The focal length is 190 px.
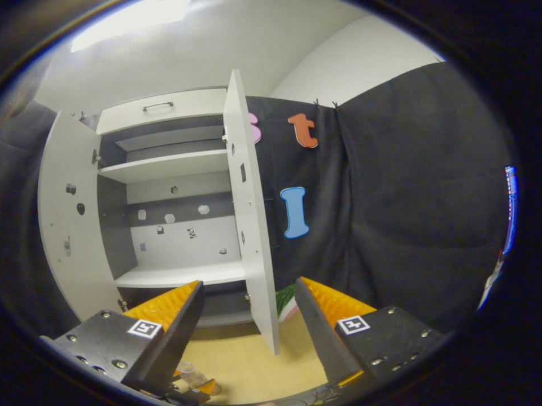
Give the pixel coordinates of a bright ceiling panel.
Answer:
(133, 25)

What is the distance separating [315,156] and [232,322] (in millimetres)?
1081

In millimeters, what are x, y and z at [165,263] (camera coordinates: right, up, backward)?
(-488, -322, -699)

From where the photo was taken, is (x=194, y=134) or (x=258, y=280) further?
(x=194, y=134)

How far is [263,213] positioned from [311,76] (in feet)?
5.97

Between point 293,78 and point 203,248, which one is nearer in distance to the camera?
point 203,248

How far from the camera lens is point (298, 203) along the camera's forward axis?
3.290 ft

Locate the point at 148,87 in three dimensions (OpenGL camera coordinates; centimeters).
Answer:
(-125.0, 145.1, -122.6)

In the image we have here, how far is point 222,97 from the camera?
54.9 centimetres

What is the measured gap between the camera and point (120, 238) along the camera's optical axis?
0.53 m

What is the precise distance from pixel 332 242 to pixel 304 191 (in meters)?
0.41

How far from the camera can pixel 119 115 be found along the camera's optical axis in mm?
412

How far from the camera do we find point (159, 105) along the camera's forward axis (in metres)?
0.47

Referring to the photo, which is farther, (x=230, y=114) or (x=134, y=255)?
(x=134, y=255)

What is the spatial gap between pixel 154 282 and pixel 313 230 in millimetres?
865

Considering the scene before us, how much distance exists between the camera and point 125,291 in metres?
0.43

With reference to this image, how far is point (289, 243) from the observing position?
3.231ft

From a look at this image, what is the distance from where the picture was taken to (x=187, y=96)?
507mm
